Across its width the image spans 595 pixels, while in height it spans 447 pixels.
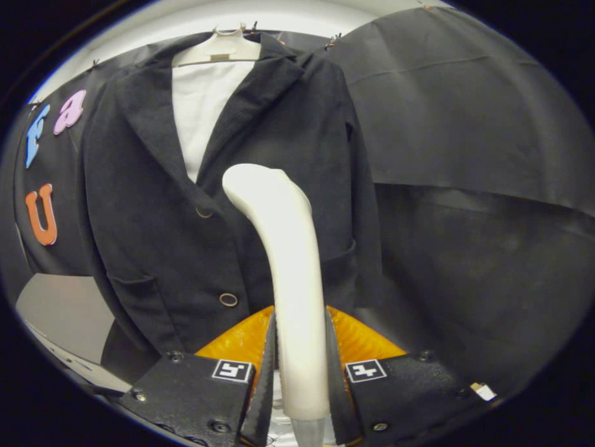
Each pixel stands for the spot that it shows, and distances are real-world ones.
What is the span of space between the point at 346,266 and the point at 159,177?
260 mm

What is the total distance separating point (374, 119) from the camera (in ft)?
1.64

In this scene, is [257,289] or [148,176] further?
[257,289]

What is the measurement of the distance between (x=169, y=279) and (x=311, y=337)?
0.628ft

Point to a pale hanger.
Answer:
[218,47]

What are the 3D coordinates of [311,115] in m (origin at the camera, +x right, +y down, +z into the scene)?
(0.016, -0.161, 0.238)

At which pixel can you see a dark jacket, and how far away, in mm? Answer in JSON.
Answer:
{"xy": [156, 200], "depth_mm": 188}

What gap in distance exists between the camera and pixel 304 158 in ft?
0.80

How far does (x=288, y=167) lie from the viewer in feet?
0.79

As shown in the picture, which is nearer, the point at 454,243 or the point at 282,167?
the point at 282,167

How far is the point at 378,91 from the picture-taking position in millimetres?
457

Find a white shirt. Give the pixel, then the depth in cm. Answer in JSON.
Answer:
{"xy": [201, 110], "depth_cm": 19.5}

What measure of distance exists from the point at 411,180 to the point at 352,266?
1.043 feet

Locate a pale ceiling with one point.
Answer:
(286, 13)

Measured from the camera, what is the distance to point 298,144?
24.0 centimetres

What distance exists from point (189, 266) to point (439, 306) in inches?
24.43

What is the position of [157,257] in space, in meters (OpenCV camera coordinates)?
(-0.161, 0.045, 0.198)

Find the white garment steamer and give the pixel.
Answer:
(289, 258)

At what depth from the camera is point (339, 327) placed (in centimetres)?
10.3

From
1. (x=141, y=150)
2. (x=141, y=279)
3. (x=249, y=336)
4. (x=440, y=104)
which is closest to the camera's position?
(x=249, y=336)

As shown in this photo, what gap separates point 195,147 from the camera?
0.650 feet

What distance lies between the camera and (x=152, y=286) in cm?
19.6
